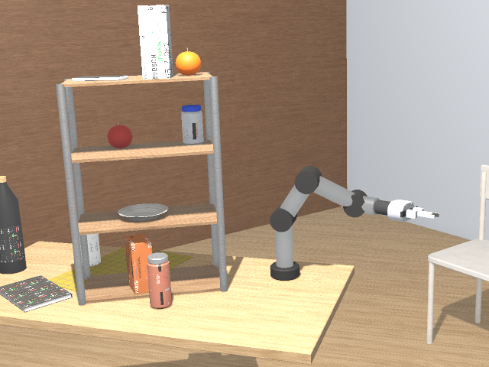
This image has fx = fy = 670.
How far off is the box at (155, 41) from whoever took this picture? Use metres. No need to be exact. about 1.8 m
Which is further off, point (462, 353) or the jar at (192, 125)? point (462, 353)
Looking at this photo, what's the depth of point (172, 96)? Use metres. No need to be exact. about 4.7 m
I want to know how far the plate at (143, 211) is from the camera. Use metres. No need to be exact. about 2.0 m
